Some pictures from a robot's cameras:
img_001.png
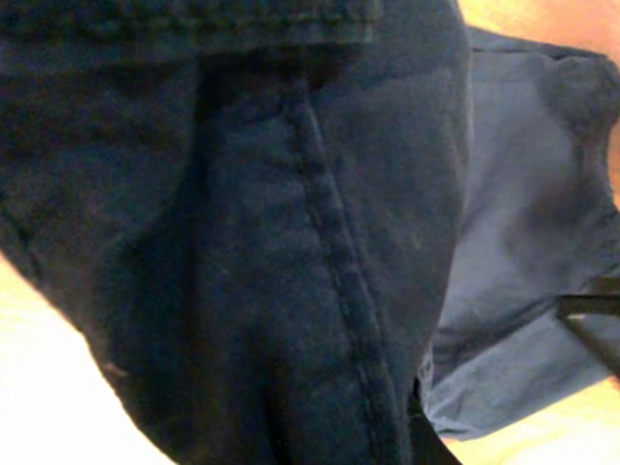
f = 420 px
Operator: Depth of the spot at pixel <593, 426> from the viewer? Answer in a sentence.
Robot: Its depth is about 34.0 cm.
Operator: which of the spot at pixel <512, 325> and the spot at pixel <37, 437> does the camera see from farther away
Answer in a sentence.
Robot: The spot at pixel <512, 325> is farther.
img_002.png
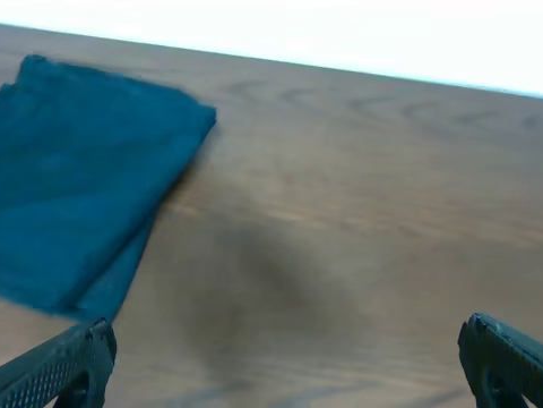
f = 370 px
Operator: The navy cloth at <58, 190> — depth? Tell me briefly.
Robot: 39.0 cm or so.
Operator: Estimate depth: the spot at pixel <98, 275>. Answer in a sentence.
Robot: I'd estimate 36.4 cm.
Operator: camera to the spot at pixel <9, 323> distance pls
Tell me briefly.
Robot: Estimated at 35.5 cm.
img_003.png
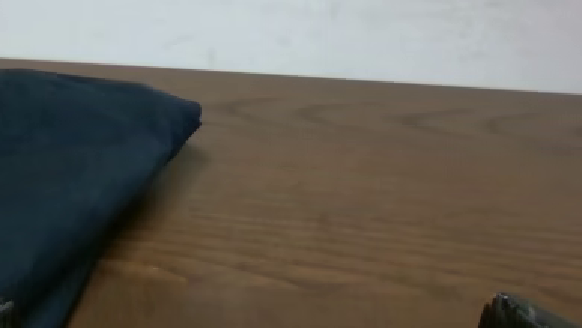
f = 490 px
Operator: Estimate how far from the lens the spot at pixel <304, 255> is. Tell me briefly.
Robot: Somewhere near 35.0 cm.
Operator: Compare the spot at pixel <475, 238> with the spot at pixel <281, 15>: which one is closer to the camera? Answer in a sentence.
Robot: The closer one is the spot at pixel <475, 238>.
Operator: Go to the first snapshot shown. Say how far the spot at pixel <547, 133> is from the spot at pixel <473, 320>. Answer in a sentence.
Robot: The distance is about 14.9 cm.
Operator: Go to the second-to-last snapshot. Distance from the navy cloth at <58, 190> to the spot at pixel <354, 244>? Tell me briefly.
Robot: Best guess: 33.6 cm.
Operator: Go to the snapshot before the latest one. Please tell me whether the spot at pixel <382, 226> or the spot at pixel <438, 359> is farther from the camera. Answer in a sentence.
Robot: I'd go with the spot at pixel <382, 226>.
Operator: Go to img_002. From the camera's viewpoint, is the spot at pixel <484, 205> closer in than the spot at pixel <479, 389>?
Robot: No.
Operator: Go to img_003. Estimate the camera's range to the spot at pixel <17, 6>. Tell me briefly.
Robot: Roughly 56.4 cm from the viewpoint.
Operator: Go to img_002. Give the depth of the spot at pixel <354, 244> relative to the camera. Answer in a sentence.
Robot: It's about 45.0 cm away.
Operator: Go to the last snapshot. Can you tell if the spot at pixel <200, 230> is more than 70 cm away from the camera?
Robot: No.
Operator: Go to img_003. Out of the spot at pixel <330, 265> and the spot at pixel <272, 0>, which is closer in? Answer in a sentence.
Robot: The spot at pixel <330, 265> is closest.
